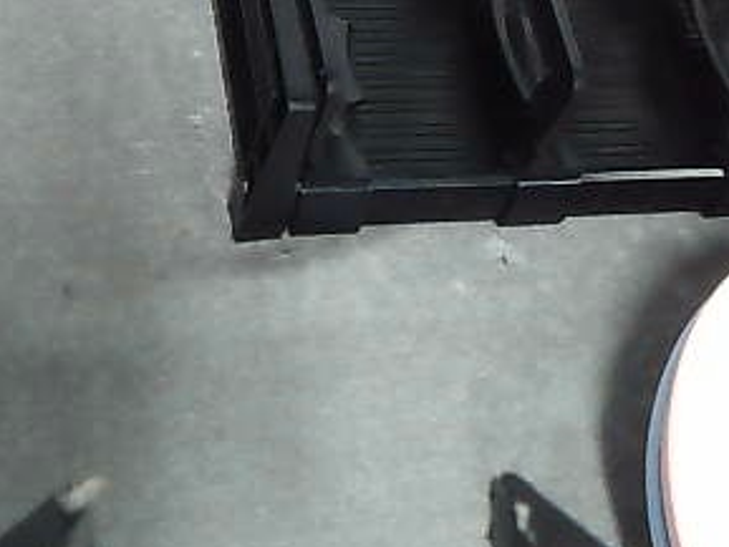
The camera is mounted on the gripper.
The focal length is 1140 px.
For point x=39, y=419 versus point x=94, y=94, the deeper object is point x=94, y=94.
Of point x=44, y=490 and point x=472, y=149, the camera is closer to point x=44, y=490.
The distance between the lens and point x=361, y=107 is 39.3 cm.
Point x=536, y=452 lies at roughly 36.3 cm from the camera.
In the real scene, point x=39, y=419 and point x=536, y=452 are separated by 15.2 cm, point to point.
